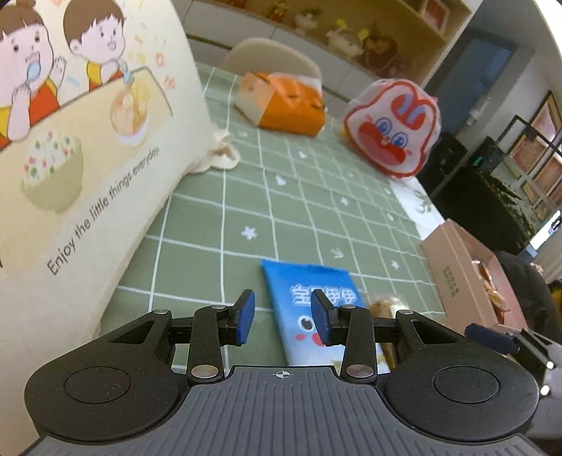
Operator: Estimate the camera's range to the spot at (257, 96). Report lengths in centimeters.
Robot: 38.0 centimeters
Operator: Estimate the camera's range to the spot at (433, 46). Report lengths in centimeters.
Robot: 103.2 centimeters
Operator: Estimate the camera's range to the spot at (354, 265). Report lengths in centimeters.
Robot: 27.5 centimeters
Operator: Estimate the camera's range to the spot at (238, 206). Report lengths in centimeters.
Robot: 25.0 centimeters
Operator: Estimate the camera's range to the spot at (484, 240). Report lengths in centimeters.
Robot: 161.7 centimeters
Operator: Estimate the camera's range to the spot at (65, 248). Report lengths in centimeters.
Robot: 9.1 centimeters
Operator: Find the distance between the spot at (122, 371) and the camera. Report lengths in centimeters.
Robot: 5.3 centimeters
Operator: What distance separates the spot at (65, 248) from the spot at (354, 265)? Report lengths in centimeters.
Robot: 25.8 centimeters
